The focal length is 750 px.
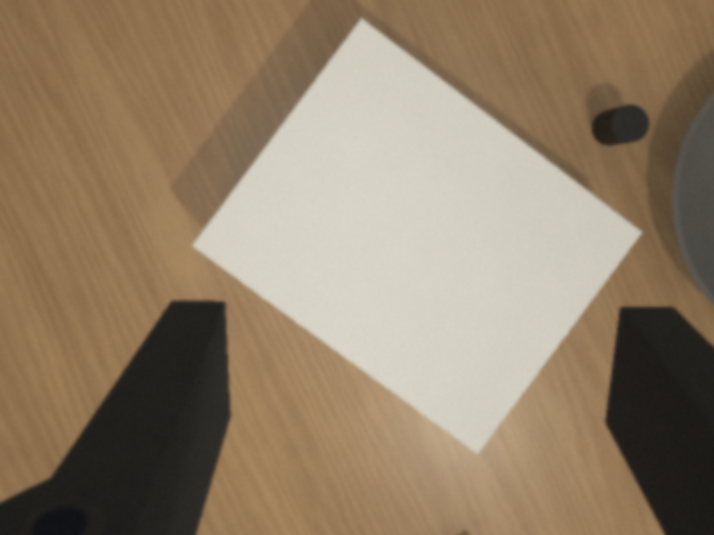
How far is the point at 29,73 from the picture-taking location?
1.148ft

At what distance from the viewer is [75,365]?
1.199 ft

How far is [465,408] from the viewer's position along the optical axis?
32.3 cm

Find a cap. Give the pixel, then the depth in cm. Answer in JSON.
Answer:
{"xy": [620, 124], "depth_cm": 34.1}

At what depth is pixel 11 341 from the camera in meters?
0.36

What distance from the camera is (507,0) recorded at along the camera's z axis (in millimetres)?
358

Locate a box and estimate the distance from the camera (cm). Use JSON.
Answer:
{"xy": [417, 236], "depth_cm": 31.4}

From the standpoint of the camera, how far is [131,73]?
352 millimetres

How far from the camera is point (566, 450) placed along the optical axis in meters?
0.38

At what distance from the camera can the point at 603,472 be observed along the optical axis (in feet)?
1.26
